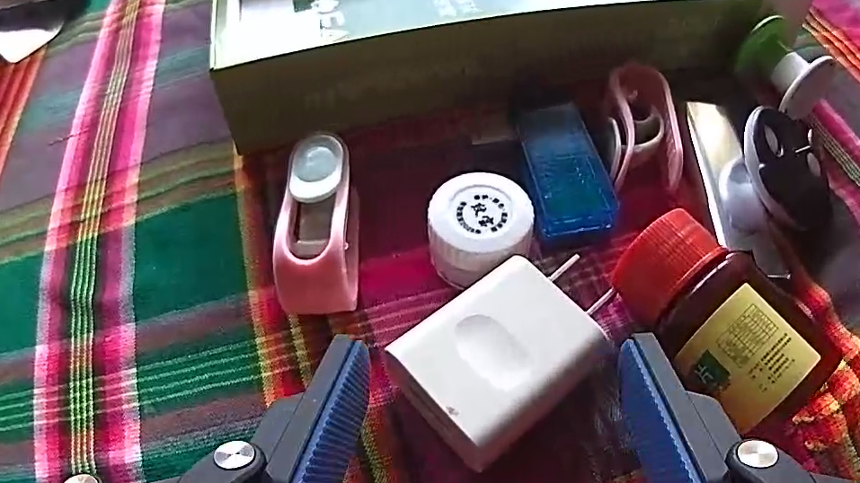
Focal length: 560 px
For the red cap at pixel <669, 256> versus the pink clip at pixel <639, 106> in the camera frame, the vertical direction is down.
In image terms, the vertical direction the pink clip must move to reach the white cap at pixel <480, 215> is down.
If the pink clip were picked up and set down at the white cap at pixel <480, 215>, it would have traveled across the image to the left.
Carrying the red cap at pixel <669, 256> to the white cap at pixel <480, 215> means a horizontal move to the left in the frame.
